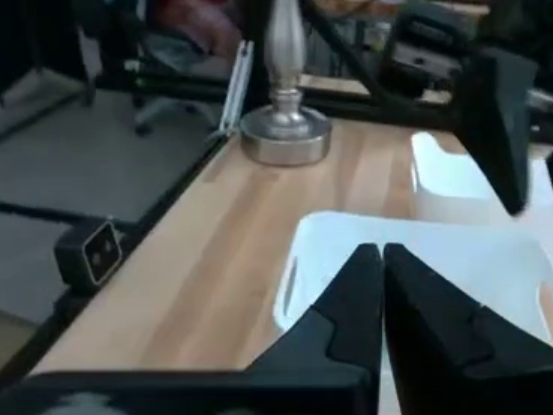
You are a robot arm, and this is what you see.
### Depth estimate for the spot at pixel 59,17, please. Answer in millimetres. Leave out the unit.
2990

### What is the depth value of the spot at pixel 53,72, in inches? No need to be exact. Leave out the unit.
126

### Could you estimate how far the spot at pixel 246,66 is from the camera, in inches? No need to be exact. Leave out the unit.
29

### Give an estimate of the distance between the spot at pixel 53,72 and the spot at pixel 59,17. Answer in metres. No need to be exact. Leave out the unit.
0.36

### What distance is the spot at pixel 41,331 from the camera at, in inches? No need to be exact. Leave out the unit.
16

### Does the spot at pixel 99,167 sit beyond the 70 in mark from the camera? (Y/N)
Y.

